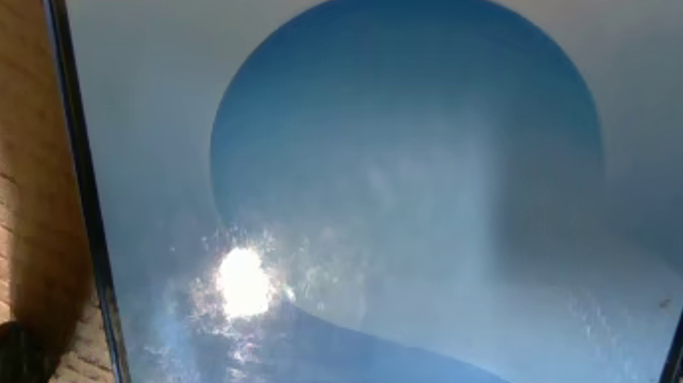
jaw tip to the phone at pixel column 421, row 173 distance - 37 millimetres
